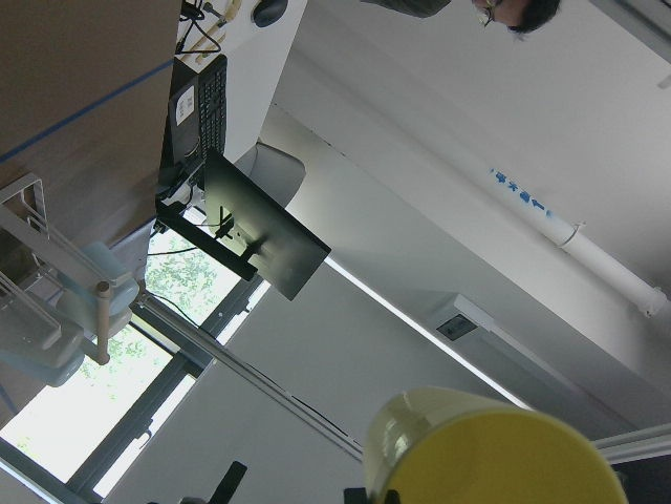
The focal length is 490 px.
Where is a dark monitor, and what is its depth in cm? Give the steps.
Location: (264, 233)
Edge pixels: (203, 183), (310, 275)
Size in pixels = sqrt((310 - 203)^2 + (275 - 183)^2) = 141 px
Actual size: about 31.6 cm
Depth = focal length * actual size / size in pixels = 490 * 31.6 / 141 = 109.8 cm
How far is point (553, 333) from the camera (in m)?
2.458
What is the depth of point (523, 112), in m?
2.511
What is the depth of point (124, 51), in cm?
59.1
